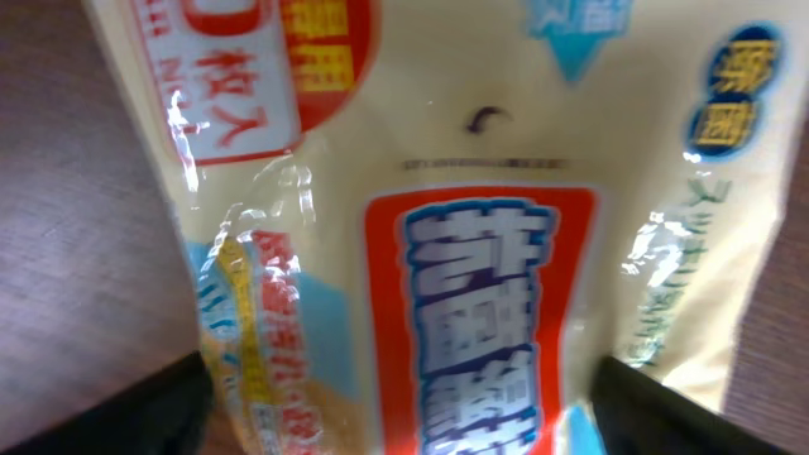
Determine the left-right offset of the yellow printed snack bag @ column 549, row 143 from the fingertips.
Right by 32mm.

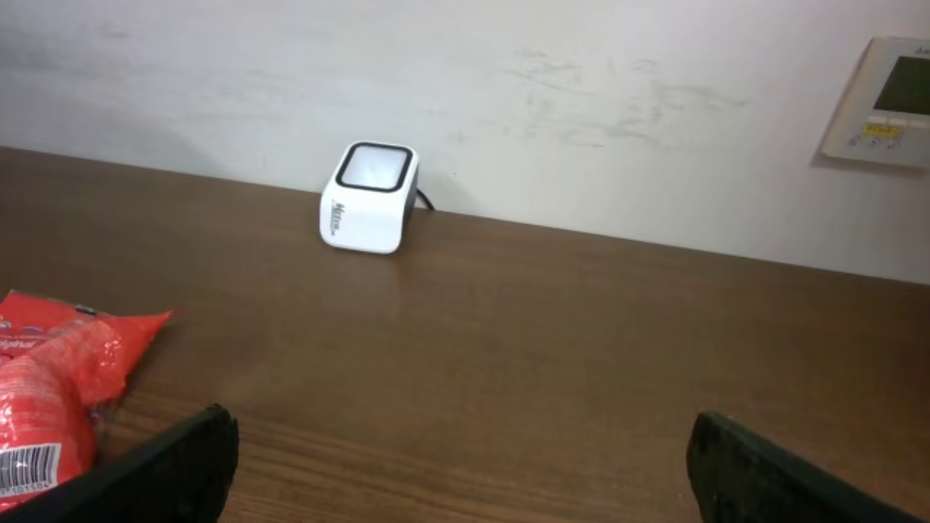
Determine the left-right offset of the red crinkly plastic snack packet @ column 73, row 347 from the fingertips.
Left by 235mm.

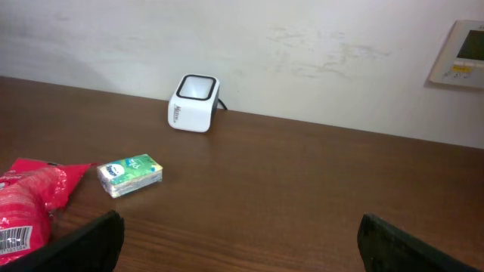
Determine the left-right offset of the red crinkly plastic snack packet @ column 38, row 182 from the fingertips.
Left by 235mm.

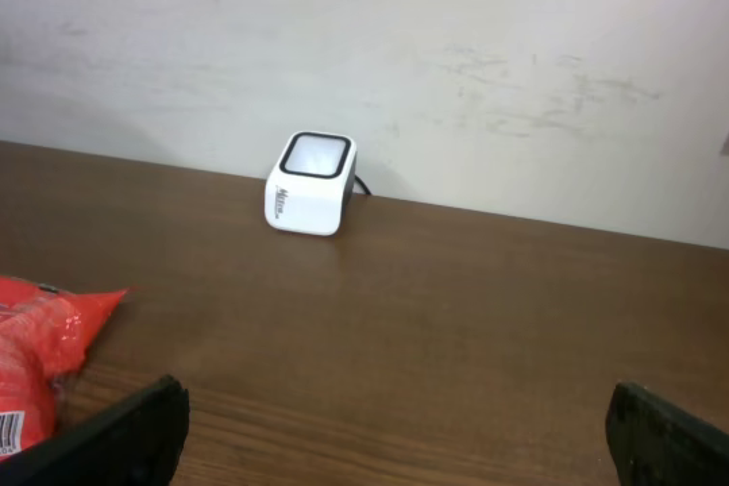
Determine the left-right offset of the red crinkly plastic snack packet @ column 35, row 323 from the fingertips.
Left by 235mm.

